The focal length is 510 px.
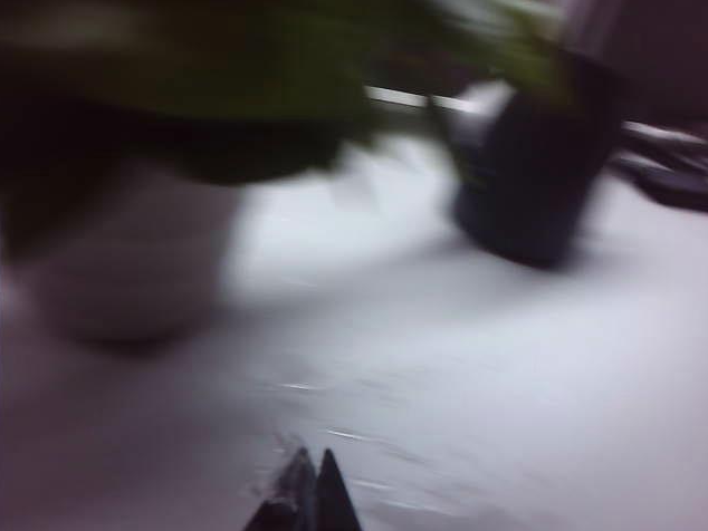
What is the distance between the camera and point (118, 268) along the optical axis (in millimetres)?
235

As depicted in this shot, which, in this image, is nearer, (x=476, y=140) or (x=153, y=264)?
(x=153, y=264)

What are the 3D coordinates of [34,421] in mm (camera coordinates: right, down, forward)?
(-141, 69, 226)

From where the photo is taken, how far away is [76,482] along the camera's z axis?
21.0 cm

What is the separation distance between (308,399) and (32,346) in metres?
0.14

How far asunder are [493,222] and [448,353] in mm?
173

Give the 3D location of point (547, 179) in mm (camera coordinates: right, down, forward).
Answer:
(166, -74, 433)

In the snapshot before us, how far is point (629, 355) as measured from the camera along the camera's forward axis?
0.39 metres

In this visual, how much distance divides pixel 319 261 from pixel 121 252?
6.70 inches

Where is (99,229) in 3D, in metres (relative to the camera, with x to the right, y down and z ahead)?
(-0.107, -0.015, 0.217)

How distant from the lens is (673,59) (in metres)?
0.97

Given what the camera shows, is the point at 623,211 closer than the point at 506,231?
No

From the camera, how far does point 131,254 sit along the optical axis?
0.23 metres

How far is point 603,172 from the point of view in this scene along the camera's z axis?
440 mm

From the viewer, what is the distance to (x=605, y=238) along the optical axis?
0.56 meters

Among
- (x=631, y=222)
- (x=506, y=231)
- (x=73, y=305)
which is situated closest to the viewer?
(x=73, y=305)

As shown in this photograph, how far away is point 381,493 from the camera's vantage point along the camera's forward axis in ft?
0.79

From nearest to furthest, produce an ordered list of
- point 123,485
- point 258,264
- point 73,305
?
point 123,485 < point 73,305 < point 258,264

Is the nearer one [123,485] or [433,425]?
[123,485]

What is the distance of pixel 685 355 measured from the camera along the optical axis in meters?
0.41

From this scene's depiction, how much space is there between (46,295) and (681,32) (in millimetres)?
1123

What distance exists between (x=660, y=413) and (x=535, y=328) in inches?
3.81

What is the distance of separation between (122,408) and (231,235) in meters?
0.10
